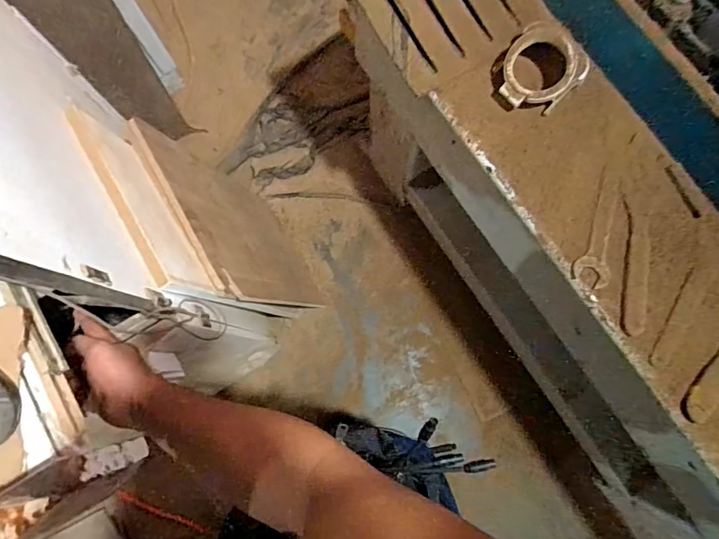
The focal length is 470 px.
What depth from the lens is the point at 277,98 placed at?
1.606 meters

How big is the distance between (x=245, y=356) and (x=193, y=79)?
3.241 feet

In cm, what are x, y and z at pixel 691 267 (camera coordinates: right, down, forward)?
(51.6, -0.2, 72.1)

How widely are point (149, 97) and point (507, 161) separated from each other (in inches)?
40.77

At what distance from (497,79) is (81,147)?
0.666m

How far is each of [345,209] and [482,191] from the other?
2.319 feet

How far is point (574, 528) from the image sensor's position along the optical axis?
1350mm

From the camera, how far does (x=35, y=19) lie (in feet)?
3.317

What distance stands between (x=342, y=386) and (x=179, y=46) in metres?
1.283

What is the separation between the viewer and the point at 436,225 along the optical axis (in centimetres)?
134.4

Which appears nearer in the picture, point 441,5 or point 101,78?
point 441,5

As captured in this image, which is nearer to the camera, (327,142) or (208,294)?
(208,294)

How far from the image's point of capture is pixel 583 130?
0.779m

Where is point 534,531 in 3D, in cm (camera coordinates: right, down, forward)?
(54.1, 80.8, 144.1)

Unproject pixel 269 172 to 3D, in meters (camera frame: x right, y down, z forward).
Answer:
(-0.294, -0.316, 1.534)

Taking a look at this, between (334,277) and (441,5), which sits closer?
(441,5)

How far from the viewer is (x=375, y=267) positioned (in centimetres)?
152.5

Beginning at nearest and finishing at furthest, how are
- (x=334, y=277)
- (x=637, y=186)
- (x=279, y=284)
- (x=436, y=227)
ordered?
1. (x=637, y=186)
2. (x=279, y=284)
3. (x=436, y=227)
4. (x=334, y=277)

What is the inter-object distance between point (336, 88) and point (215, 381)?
0.996m

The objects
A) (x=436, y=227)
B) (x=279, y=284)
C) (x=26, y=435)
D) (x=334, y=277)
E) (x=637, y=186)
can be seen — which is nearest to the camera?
(x=26, y=435)

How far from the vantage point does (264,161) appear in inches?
60.81

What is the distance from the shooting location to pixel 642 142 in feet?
2.469

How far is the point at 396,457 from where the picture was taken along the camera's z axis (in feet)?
1.757
